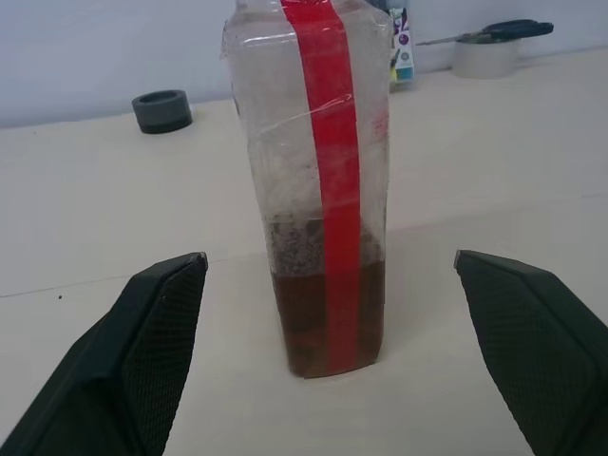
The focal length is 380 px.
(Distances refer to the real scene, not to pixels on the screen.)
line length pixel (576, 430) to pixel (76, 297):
0.246 meters
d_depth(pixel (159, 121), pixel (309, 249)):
0.332 meters
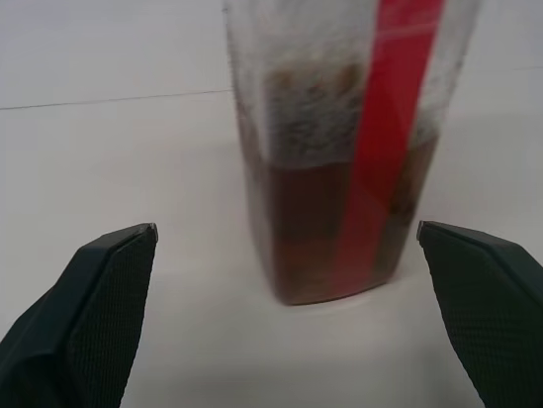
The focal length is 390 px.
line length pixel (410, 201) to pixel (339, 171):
0.029 meters
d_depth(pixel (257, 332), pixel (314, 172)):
0.030 meters
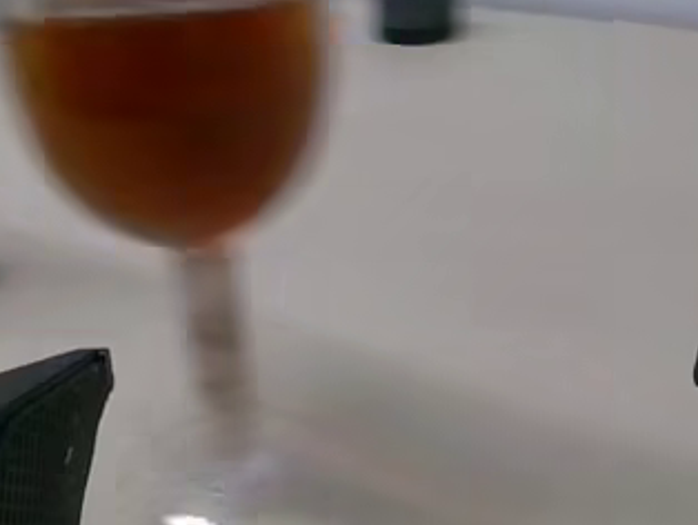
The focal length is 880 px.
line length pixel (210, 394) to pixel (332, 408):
0.060 meters
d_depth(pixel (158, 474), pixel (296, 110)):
0.064 meters
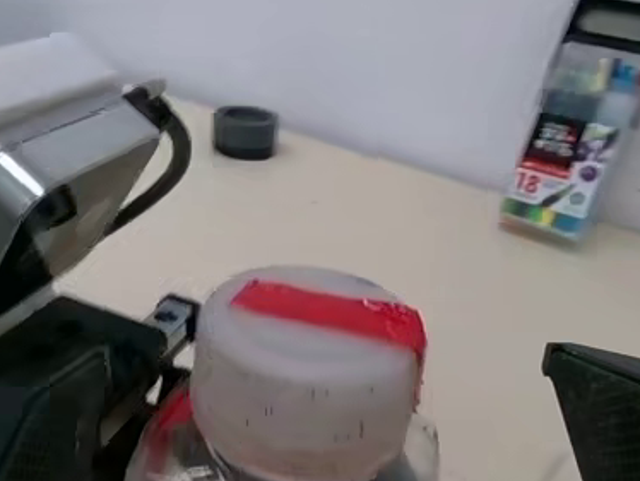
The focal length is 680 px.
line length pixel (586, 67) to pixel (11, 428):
0.618 meters
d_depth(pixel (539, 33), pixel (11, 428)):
0.580 meters
